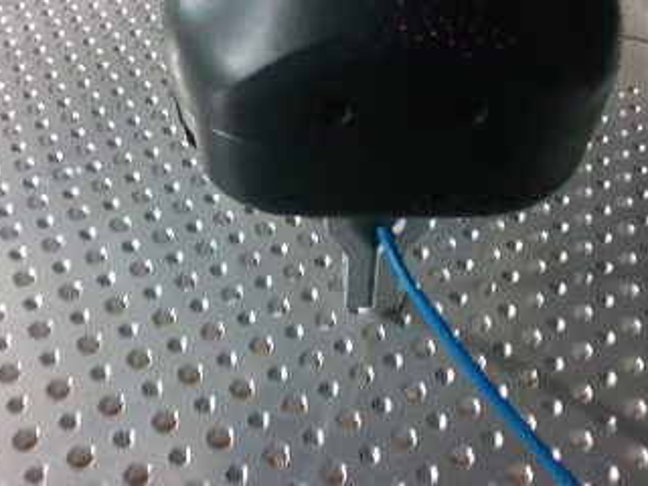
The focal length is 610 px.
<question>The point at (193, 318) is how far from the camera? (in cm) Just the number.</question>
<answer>24.1</answer>
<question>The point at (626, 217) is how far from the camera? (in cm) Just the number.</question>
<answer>29.9</answer>
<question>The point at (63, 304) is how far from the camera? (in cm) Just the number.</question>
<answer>24.1</answer>
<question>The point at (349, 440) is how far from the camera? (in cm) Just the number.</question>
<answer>21.1</answer>
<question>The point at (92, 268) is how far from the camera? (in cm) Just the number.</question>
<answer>25.5</answer>
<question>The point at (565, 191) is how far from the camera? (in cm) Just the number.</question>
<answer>30.9</answer>
